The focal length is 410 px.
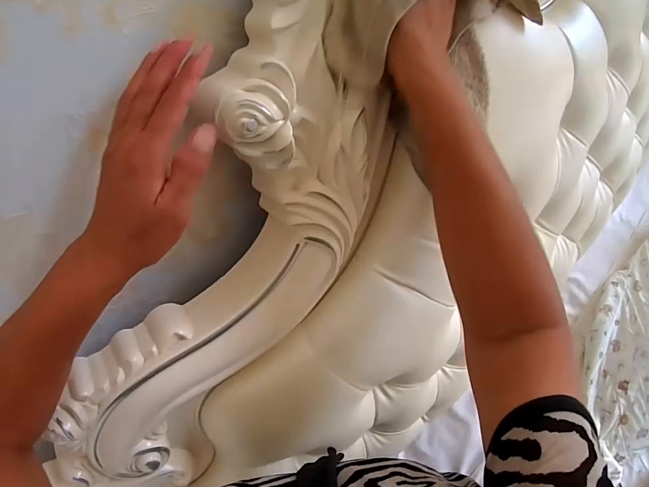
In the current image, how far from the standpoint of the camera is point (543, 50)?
1.182 feet

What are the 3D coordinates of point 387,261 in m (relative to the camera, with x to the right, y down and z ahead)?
(0.065, 0.018, 0.421)

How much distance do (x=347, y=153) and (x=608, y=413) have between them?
2.775ft

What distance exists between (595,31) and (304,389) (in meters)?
0.606

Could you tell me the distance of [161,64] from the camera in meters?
0.244

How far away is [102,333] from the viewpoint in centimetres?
39.9

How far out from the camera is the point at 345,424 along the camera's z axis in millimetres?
546

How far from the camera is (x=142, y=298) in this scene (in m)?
0.424

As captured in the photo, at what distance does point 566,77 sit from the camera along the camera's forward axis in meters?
0.405

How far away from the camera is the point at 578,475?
0.183 metres

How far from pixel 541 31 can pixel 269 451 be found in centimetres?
60.5

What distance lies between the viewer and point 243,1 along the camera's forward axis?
0.282 metres

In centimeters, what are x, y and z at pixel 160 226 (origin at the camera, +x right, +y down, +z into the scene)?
(-10.5, -1.2, 25.0)

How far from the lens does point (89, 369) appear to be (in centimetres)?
34.0

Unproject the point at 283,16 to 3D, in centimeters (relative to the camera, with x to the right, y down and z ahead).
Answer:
(-2.6, -16.4, 26.2)

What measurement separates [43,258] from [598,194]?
2.934 ft

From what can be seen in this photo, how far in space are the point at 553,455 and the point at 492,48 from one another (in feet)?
1.070
